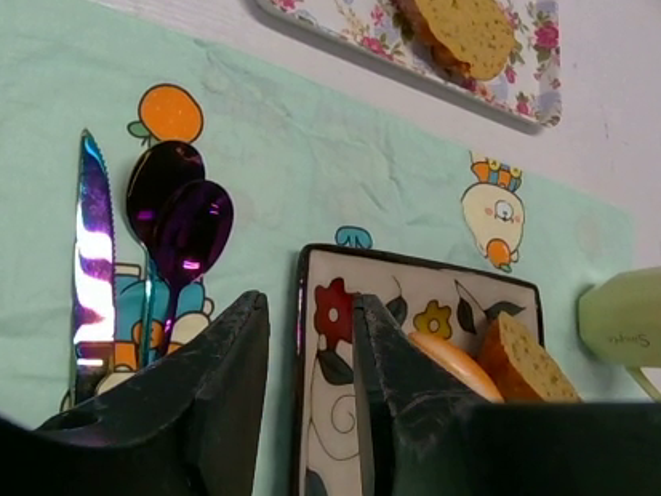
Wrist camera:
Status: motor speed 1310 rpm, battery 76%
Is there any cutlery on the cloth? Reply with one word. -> Yes
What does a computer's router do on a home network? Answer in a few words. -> Directs traffic between devices and the internet
Is it the knife at (93, 247) or point (492, 205) that's farther from the camera? -> Point (492, 205) is farther.
Camera-to-point (311, 444) range (centimeters)? -> I'd estimate 33.8 cm.
Depth estimate for point (391, 303), please. I need it in centimeters. -> 38.8 cm from the camera.
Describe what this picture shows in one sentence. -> A dark gripper reaches over a table with a pale green cartoon-print cloth, two flowered trays holding pieces of bread, shiny cutlery and a light green cup.
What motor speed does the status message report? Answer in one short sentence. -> The motor speed is 1310 rpm.
